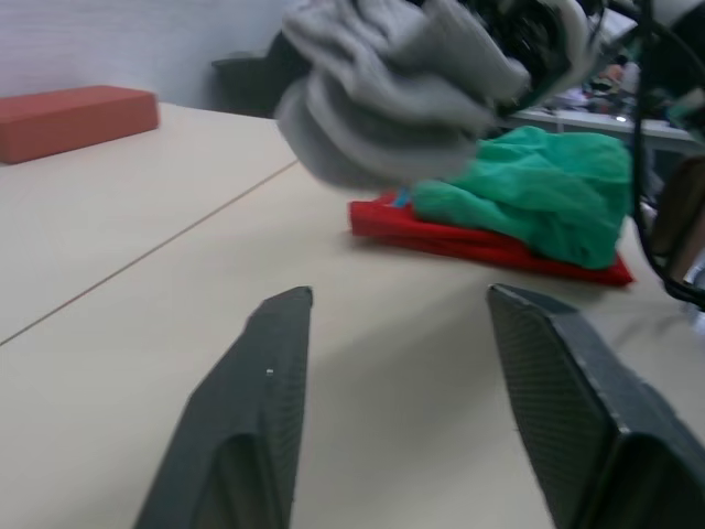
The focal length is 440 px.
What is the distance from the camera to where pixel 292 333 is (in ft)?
0.237

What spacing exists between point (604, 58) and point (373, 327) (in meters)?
0.194

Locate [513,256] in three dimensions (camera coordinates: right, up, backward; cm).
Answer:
(13.2, 0.6, -34.6)

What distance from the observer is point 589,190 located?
0.325 m

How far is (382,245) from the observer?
373 millimetres

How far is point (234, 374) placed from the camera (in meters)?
0.063

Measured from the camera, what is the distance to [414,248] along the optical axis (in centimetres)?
36.5

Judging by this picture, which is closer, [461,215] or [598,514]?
[598,514]

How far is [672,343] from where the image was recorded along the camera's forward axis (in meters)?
0.282

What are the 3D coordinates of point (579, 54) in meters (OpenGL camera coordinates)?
(0.104, 0.094, -0.192)

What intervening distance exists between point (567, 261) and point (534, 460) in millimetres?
299

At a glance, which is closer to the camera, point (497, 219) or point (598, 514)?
point (598, 514)

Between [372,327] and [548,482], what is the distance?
198 mm

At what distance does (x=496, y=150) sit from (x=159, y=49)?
0.676 m

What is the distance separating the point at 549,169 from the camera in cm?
35.0

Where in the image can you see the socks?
(387, 88)

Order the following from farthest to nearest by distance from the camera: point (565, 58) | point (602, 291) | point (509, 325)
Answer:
point (602, 291) > point (565, 58) > point (509, 325)

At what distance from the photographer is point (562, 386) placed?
0.064 m
